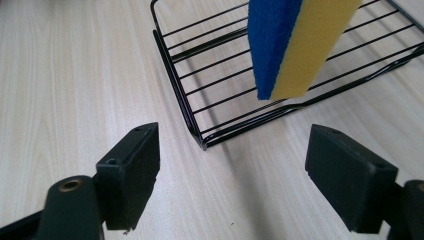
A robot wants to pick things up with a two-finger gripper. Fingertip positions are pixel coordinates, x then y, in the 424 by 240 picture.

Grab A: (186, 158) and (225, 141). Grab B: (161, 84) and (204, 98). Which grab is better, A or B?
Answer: B

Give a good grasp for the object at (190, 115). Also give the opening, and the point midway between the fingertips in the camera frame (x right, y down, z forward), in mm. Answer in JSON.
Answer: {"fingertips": [[167, 100], [197, 88]], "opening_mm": 30, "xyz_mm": [-27, -24, 203]}

